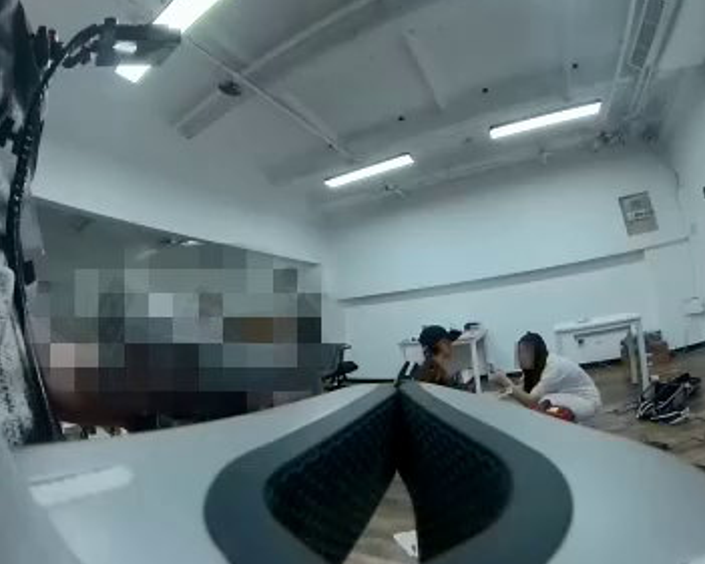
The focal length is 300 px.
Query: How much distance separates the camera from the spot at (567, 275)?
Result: 329.1 centimetres
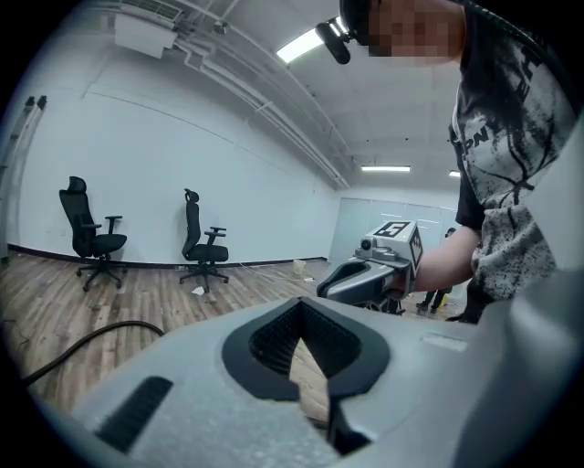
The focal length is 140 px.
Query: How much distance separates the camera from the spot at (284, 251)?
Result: 329.6 centimetres
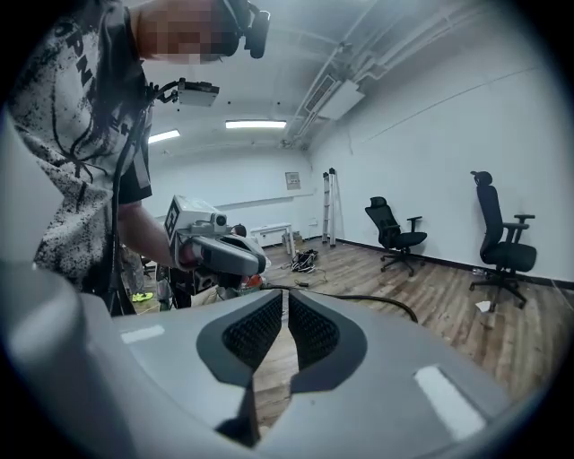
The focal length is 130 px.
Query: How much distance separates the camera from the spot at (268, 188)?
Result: 366.0 centimetres
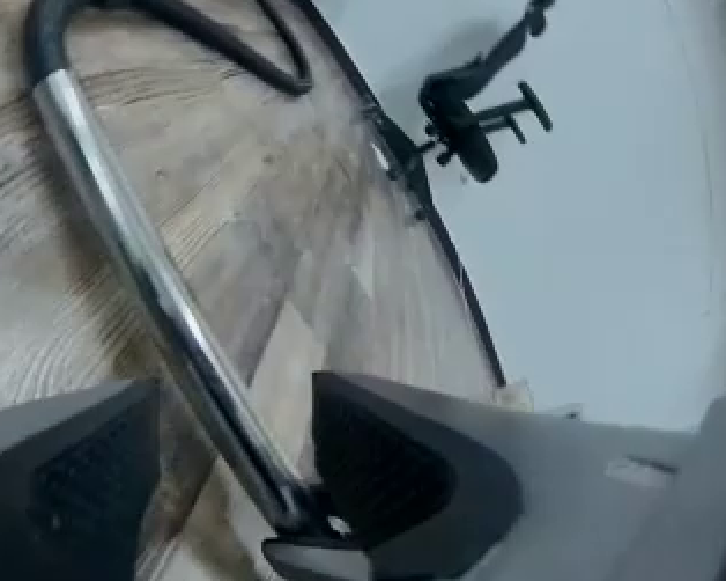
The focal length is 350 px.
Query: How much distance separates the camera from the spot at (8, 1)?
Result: 12.4 centimetres
